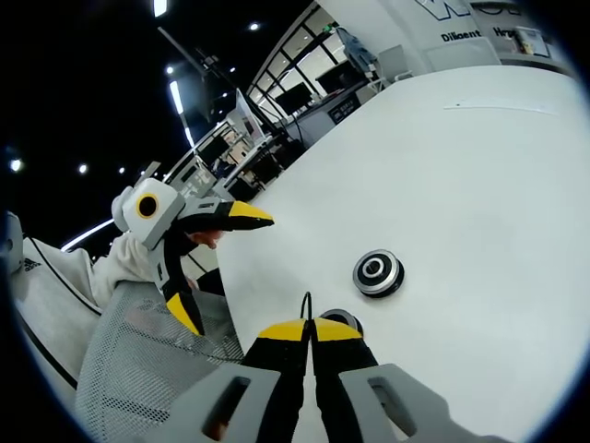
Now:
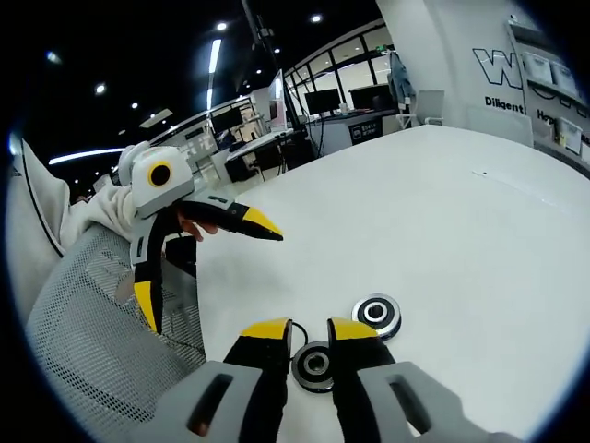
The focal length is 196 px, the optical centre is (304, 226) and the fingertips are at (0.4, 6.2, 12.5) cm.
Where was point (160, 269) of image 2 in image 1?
[188, 286]
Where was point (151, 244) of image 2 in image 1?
[169, 265]
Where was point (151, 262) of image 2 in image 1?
[174, 279]
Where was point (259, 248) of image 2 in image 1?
[269, 247]
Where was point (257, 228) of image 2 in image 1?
[246, 220]
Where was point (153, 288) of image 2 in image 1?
[183, 298]
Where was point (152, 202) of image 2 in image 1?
[153, 232]
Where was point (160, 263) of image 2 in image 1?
[186, 281]
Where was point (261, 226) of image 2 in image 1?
[248, 217]
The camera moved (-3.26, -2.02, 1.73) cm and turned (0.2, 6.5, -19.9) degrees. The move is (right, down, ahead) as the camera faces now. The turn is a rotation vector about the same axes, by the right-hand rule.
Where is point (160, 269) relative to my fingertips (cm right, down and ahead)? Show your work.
Same point in image 1: (188, 286)
Lens distortion: too large to triangulate
Estimated depth: about 15.9 cm
Right of the camera: about -14.8 cm
Down from the camera: about 4.5 cm
From the fingertips = (right, down, depth) - fingertips = (-14.8, 4.5, 15.9) - (0.4, 6.2, 12.5) = (-15.2, -1.7, 3.4) cm
If I closed now, would that point be between the fingertips? no
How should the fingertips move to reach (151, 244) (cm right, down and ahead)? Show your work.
Same point in image 1: (169, 265)
Lens distortion: too large to triangulate
Estimated depth: about 15.7 cm
Right of the camera: about -15.8 cm
Down from the camera: about 1.8 cm
From the fingertips = (right, down, depth) - fingertips = (-15.8, 1.8, 15.7) - (0.4, 6.2, 12.5) = (-16.2, -4.4, 3.2) cm
If I closed now, would that point be between the fingertips? no
